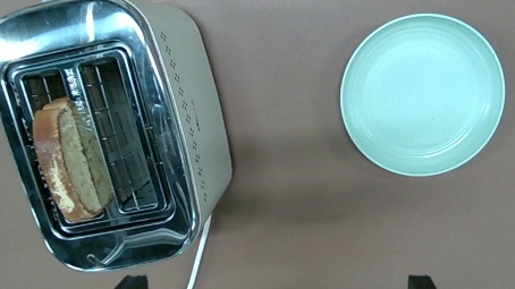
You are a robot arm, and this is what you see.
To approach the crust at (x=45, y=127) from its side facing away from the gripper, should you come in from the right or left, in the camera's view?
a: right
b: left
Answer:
b
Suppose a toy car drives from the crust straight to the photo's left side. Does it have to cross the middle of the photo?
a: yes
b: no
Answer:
b
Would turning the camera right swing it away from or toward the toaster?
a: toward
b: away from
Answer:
b
